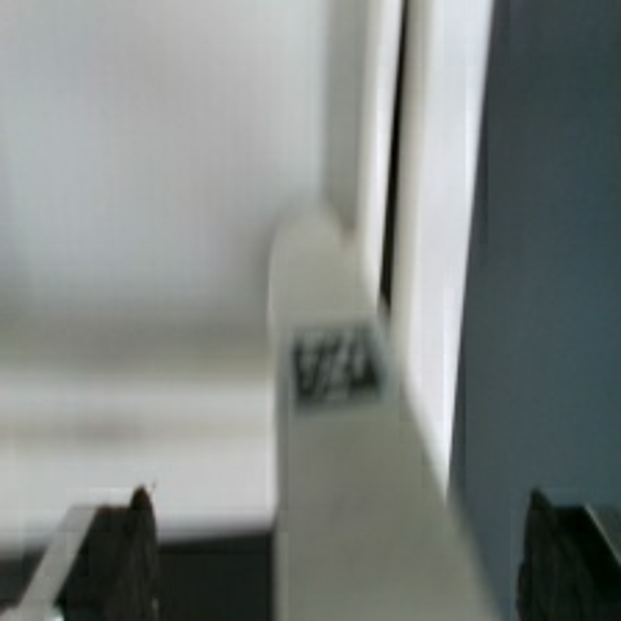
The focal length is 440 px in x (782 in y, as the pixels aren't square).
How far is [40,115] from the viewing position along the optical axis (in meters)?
0.174

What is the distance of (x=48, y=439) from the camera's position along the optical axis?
19.3 centimetres

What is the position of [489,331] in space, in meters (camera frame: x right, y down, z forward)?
(0.082, 0.007, 0.206)

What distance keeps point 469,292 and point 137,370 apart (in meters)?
0.151

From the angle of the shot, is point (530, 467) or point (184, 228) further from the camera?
point (530, 467)

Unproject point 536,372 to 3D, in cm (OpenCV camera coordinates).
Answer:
(10.6, 1.8, 21.1)

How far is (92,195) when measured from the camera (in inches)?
7.11

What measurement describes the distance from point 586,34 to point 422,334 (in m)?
0.104

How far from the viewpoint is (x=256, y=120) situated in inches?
7.13

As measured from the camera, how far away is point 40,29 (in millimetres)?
169

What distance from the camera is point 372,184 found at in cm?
18.2

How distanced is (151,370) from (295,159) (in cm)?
8.2

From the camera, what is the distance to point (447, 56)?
159 mm

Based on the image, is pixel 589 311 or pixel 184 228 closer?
pixel 184 228

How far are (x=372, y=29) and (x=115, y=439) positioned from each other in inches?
5.81

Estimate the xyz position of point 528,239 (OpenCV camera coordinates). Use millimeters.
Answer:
(98, -17, 201)

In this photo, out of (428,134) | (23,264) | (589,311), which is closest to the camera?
(428,134)

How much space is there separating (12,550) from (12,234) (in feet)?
0.256

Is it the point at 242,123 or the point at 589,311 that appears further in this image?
the point at 589,311

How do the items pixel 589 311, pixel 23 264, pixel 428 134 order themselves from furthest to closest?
pixel 589 311 > pixel 23 264 > pixel 428 134

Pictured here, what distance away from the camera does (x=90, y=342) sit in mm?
189

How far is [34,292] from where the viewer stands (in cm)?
18.4

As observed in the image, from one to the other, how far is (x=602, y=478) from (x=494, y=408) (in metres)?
0.064
